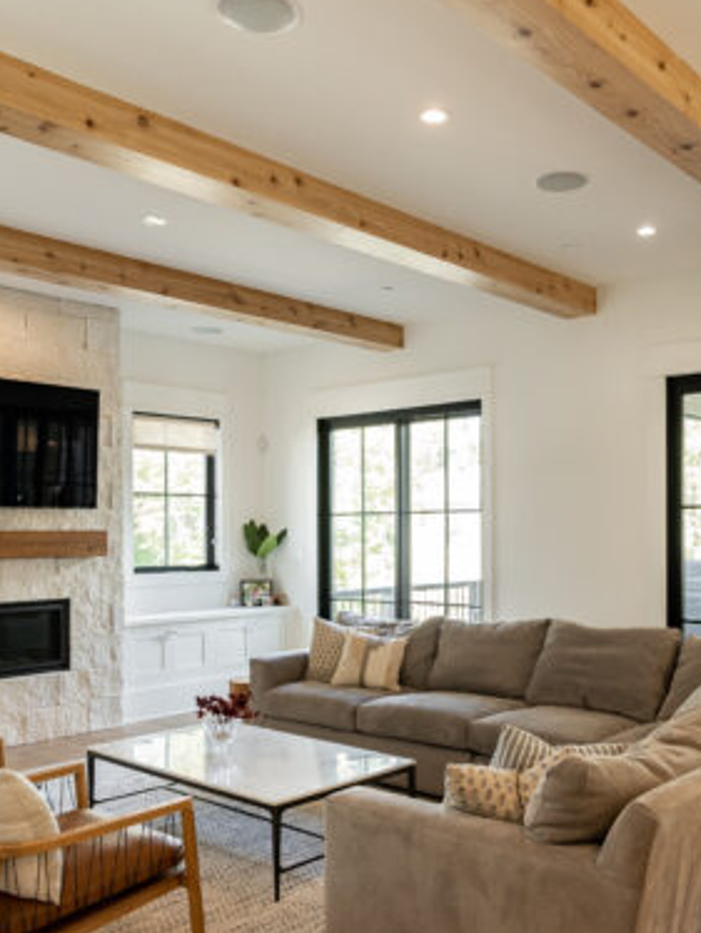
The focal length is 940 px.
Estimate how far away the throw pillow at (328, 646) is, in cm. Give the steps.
Edge pixels: (331, 621), (317, 682)
Real size ≈ 37.3 cm
Apparent size = sqrt((331 - 317)^2 + (682 - 621)^2) = 63 px
Depth = focal length * real size / apparent size = 940 * 37.3 / 63 = 556.5 cm
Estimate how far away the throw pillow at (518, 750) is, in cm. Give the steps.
Edge pixels: (497, 734), (553, 753)
Real size ≈ 16.8 cm
Apparent size = sqrt((553 - 497)^2 + (753 - 734)^2) = 59 px
Depth = focal length * real size / apparent size = 940 * 16.8 / 59 = 267.7 cm
